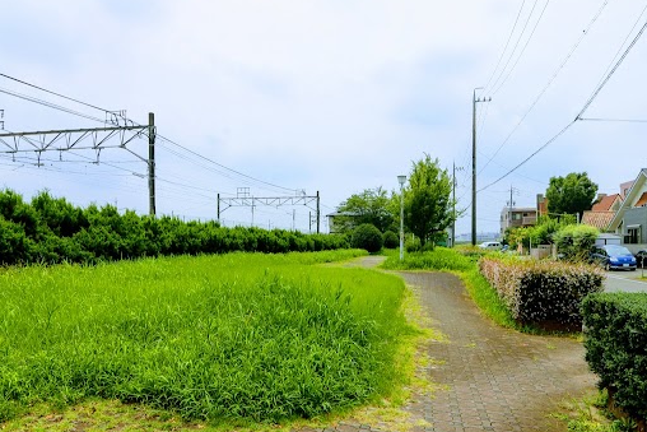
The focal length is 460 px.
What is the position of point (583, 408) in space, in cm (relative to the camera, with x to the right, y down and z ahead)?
(265, 197, 457)

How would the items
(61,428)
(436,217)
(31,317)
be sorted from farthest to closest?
(436,217) > (31,317) > (61,428)

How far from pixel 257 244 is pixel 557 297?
2031 cm

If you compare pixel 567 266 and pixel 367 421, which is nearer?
pixel 367 421

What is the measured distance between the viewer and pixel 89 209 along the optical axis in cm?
1325

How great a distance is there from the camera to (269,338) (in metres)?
4.81

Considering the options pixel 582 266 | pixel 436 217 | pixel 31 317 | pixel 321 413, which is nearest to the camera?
pixel 321 413

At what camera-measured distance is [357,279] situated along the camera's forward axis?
1076 centimetres

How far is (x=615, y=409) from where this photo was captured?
4221 millimetres

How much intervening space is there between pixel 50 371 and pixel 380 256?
29.9 m

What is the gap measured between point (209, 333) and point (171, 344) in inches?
16.4

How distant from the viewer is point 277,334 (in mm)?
4934

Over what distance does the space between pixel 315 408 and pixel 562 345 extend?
536 cm

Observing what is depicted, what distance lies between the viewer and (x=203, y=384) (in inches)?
149

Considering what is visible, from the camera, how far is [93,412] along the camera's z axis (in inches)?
139

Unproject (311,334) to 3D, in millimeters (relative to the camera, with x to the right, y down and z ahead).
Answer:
(-139, 1350, 5127)

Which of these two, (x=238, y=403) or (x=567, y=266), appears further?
(x=567, y=266)

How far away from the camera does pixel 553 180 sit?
189ft

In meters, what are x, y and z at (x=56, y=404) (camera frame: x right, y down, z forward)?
(-2.12, 1.50, 3.56)

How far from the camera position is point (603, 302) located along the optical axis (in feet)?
14.8

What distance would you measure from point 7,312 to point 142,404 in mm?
2587

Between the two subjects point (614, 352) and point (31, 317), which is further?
point (31, 317)

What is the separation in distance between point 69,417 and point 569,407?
4.64 m
